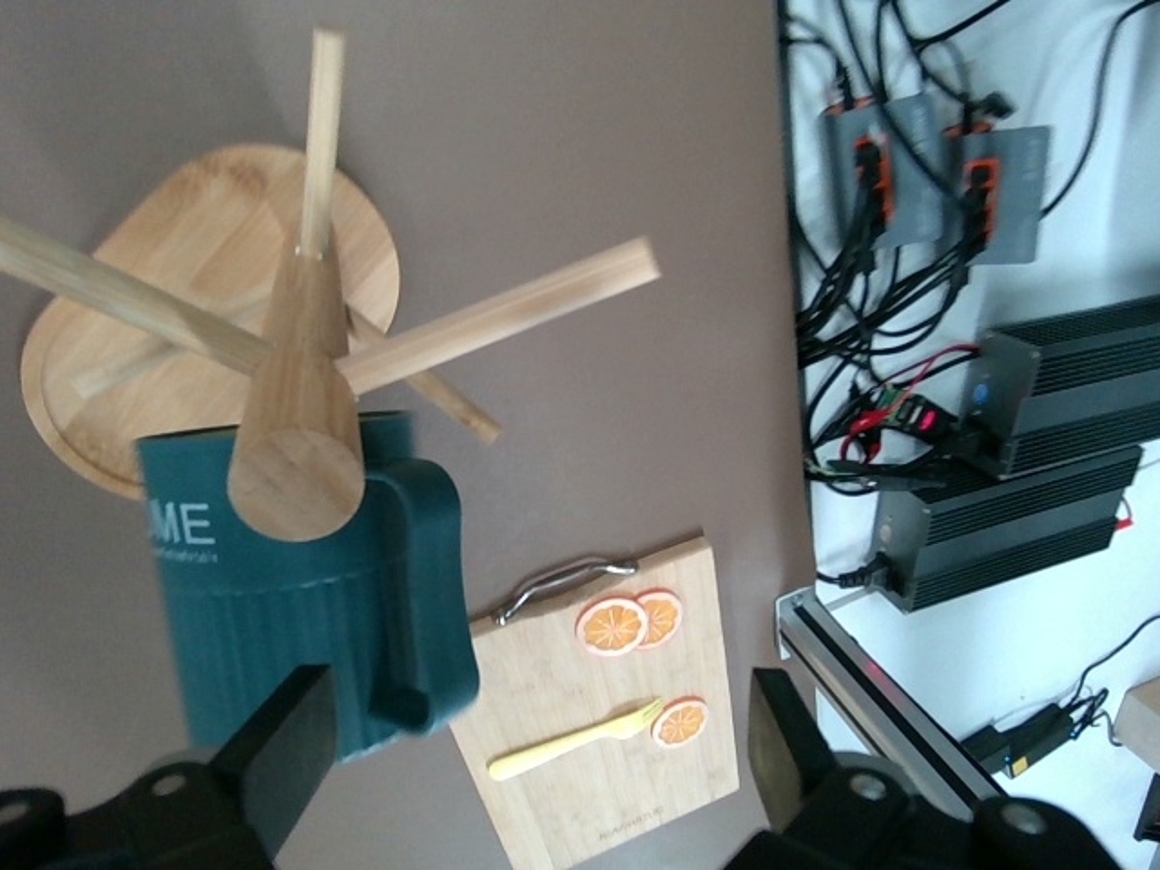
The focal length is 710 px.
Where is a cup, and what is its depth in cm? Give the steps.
Pixel: (365, 602)
Endpoints: (168, 606), (461, 574)
Size in the image = √((461 - 168)² + (606 - 574)²) = 295 px
Real size ≈ 7.4 cm
Depth = focal length · real size / size in the image = 710 · 7.4 / 295 = 17.8 cm
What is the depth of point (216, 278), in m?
0.363
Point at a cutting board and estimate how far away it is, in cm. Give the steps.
Pixel: (593, 798)
Endpoints: (469, 764), (725, 667)
Size in the image = √((725 - 469)² + (764 - 667)²) = 274 px
Real size ≈ 23.5 cm
Depth = focal length · real size / size in the image = 710 · 23.5 / 274 = 60.9 cm
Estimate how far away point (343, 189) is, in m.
0.364
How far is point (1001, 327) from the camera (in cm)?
58.3
